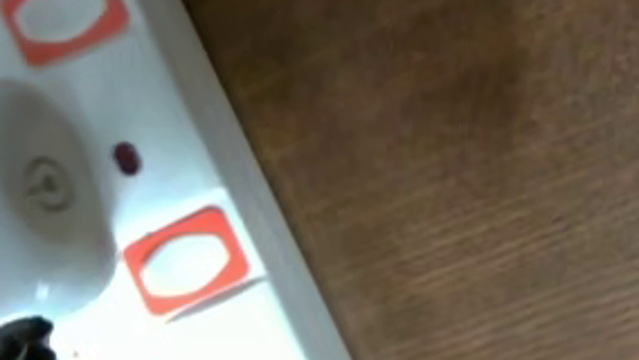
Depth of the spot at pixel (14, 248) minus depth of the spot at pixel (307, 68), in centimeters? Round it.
-3

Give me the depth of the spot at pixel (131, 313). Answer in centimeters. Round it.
15

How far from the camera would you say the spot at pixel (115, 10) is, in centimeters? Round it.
14

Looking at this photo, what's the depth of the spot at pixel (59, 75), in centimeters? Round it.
14

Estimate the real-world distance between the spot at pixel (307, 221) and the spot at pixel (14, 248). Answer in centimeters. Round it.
6

